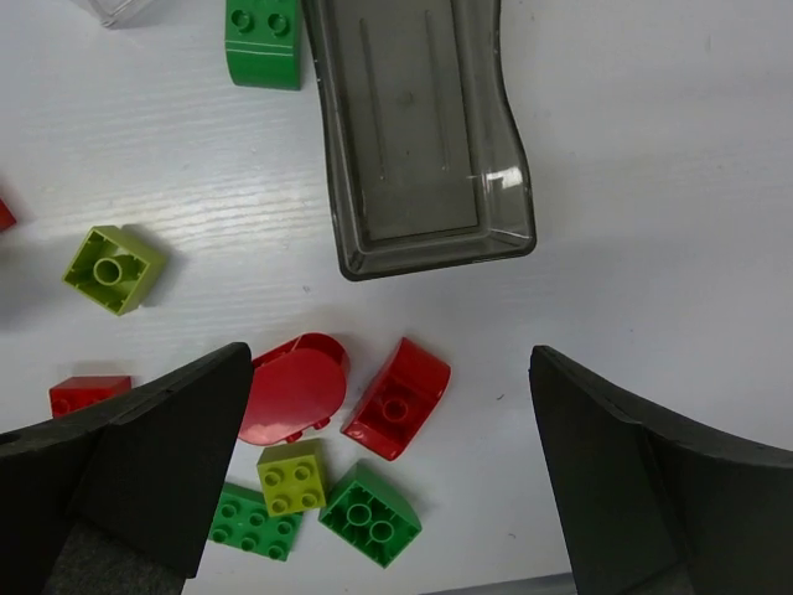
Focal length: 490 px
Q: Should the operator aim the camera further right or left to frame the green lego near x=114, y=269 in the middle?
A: left
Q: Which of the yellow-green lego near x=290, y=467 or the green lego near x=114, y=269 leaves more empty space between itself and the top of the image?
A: the yellow-green lego
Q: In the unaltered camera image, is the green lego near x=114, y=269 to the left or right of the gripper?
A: left
